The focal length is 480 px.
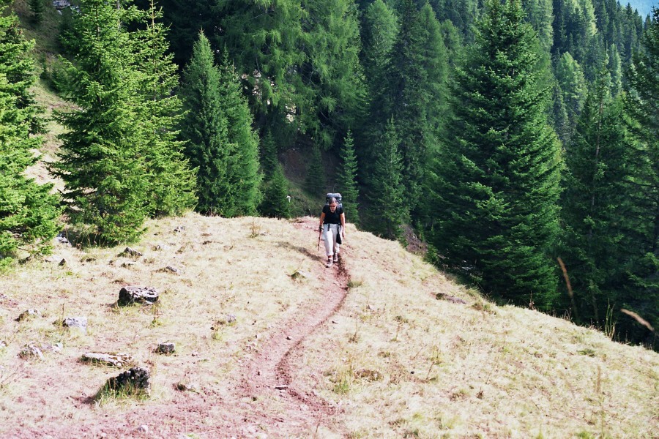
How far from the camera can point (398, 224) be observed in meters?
42.5

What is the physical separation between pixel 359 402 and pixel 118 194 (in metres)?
11.6

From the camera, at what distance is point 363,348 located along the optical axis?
29.9ft

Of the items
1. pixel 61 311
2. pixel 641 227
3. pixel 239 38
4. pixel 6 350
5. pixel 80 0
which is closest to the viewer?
pixel 6 350

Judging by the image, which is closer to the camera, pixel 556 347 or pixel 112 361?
pixel 112 361

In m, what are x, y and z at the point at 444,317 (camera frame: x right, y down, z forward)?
(2.79, 2.38, 11.68)

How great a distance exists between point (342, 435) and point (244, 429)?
1.28 metres

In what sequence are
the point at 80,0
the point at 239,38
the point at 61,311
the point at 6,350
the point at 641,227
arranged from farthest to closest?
1. the point at 239,38
2. the point at 641,227
3. the point at 80,0
4. the point at 61,311
5. the point at 6,350

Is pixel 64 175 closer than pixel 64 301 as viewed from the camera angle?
No

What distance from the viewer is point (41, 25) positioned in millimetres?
40250

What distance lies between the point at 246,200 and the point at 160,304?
2317 cm

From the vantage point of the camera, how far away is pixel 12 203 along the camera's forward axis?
35.9 ft

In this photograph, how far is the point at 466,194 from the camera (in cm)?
2147

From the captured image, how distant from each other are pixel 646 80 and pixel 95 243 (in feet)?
85.8

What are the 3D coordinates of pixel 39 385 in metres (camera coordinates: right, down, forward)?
(-3.97, 2.27, 6.57)

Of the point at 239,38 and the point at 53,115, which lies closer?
the point at 53,115

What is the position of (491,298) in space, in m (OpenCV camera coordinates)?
(6.44, 3.13, 19.05)

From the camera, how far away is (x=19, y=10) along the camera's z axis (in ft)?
130

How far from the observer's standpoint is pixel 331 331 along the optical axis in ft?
32.2

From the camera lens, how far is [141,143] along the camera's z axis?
18016 millimetres

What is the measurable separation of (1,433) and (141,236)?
11886mm

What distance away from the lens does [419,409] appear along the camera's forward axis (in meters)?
7.08

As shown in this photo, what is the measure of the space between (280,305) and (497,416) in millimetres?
5401
